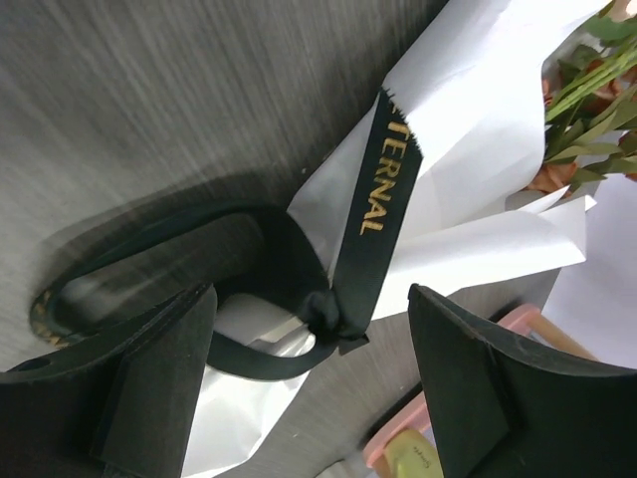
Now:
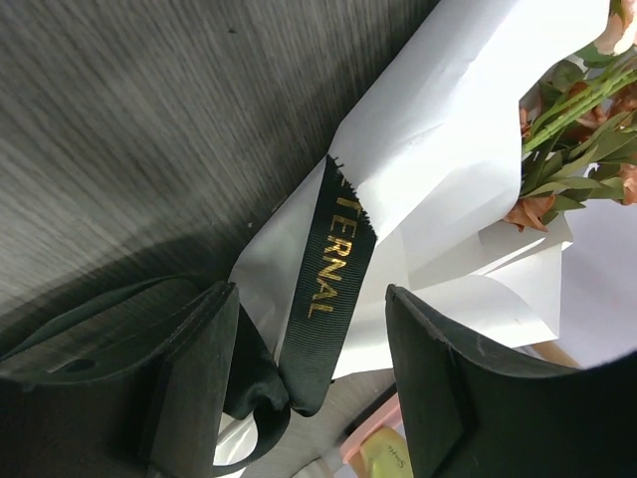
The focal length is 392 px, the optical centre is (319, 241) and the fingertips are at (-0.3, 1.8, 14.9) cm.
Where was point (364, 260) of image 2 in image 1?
[411, 181]
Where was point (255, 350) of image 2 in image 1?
[312, 267]
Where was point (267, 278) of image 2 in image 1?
[319, 215]
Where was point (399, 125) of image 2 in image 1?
[441, 65]
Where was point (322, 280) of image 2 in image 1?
[373, 200]
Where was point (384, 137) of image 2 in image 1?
[428, 76]
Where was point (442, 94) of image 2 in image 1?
[477, 38]
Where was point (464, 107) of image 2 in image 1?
[496, 51]
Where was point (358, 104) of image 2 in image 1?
[405, 54]
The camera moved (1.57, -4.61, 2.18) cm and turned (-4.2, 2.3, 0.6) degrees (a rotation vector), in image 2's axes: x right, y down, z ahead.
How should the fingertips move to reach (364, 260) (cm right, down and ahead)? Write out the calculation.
Same point in image 1: (411, 181)
Lens distortion: small
Without the rotation = (411, 181) rotated by (4.2, -2.3, -0.6) degrees = (395, 151)
Shift in y = 151 - 260 = -109 px
Pixels from centre = 151 - 241 = -90 px
Depth = (focal length * move down - pixels from centre * move ahead) / shift = (392 * (-4.61) - (-90) * 2.18) / (-109) = (-1807.12 - (-196.2)) / (-109) = -1610.92 / (-109) = 14.8 cm
Right of the camera = (x - centre x) * depth / focal length = (364 - 319) * 14.8 / 392 = 1.7 cm
Down from the camera = (y - centre y) * depth / focal length = (260 - 241) * 14.8 / 392 = 0.7 cm
From the fingertips = (right, down, depth) - fingertips = (1.7, 0.7, 14.8) - (-0.3, 1.8, 14.9) = (2.0, -1.1, -0.1) cm
If I closed now, would that point be between the fingertips? maybe
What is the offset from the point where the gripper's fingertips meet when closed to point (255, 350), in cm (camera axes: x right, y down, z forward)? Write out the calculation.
Same point in image 1: (312, 267)
Lens distortion: small
Without the rotation = (312, 267) rotated by (4.2, -2.3, -0.6) degrees = (296, 238)
Shift in y = 238 - 350 = -112 px
Pixels from centre = 238 - 241 = -3 px
Depth = (focal length * move down - pixels from centre * move ahead) / shift = (392 * (-4.61) - (-3) * 2.18) / (-112) = (-1807.12 - (-6.54)) / (-112) = -1800.58 / (-112) = 16.1 cm
Right of the camera = (x - centre x) * depth / focal length = (255 - 319) * 16.1 / 392 = -2.6 cm
Down from the camera = (y - centre y) * depth / focal length = (350 - 241) * 16.1 / 392 = 4.5 cm
From the fingertips = (right, down, depth) - fingertips = (-2.6, 4.5, 16.1) - (-0.3, 1.8, 14.9) = (-2.3, 2.7, 1.2) cm
If I closed now, would that point be between the fingertips? no
